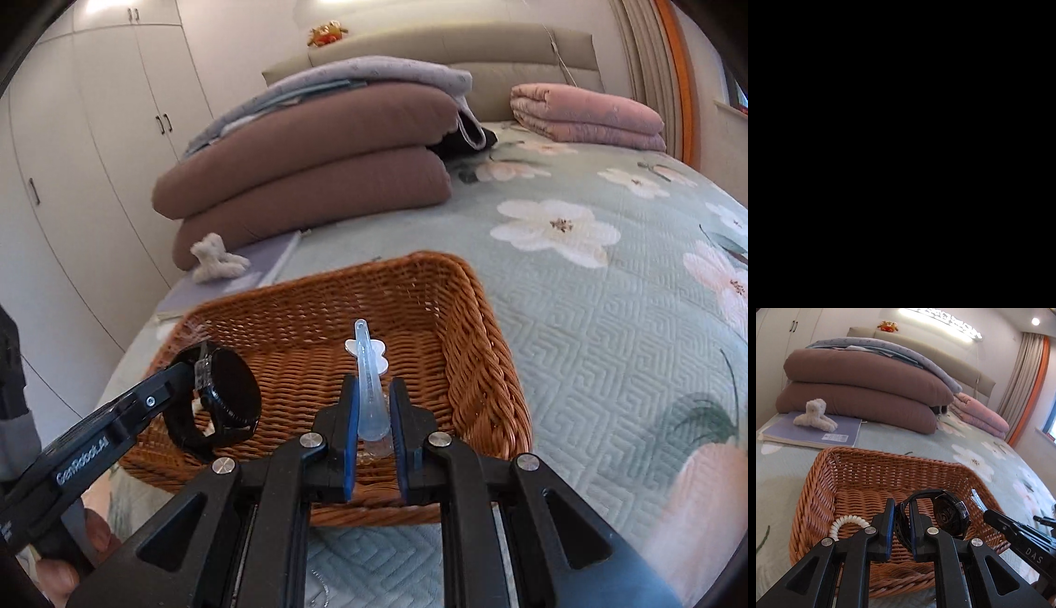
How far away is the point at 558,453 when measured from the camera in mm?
136

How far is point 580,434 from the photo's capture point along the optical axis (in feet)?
0.45

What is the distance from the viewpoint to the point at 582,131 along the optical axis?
2.159ft

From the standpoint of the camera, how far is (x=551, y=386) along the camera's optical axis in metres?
0.17

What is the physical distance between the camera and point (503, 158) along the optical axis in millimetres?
612

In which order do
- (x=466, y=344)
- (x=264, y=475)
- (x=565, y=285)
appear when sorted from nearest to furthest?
(x=264, y=475), (x=466, y=344), (x=565, y=285)

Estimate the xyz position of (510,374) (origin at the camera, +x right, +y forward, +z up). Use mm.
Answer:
(65, 123, -30)

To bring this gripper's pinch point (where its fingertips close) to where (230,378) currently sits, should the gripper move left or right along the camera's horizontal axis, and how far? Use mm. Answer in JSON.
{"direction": "left", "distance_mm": 75}

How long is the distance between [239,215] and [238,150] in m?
0.12

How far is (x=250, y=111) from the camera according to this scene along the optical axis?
0.44m

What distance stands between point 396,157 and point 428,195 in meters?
0.08

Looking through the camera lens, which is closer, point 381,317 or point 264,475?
point 264,475

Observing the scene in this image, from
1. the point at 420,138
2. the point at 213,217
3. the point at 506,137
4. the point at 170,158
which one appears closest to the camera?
the point at 420,138

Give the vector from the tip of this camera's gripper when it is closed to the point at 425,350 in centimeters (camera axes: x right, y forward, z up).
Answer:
(3.9, 8.9, 0.6)

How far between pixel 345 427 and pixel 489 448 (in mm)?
71

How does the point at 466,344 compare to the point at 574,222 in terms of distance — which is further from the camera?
the point at 574,222

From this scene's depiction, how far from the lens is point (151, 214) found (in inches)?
40.00

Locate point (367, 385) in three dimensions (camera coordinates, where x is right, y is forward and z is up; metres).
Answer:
(-0.002, 0.121, -0.031)

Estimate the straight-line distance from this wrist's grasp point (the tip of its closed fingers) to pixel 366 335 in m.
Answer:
0.03

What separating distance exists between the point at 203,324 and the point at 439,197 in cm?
39.6

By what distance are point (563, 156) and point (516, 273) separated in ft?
2.05

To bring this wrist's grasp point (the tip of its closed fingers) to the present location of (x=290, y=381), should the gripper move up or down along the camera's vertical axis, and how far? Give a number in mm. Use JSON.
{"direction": "down", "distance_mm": 22}

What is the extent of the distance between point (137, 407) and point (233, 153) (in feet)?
1.55

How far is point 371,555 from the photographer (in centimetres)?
12.2

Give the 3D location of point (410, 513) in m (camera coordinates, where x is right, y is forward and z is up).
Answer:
(0.014, 0.090, -0.077)

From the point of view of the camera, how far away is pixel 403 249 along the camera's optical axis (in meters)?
0.37
